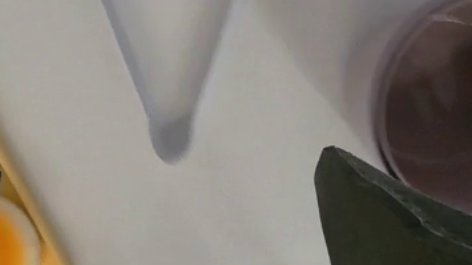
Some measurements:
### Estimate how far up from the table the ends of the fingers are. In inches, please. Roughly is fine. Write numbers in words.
six inches

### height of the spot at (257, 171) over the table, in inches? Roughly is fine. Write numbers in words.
zero inches

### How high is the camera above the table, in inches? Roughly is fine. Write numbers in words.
twelve inches

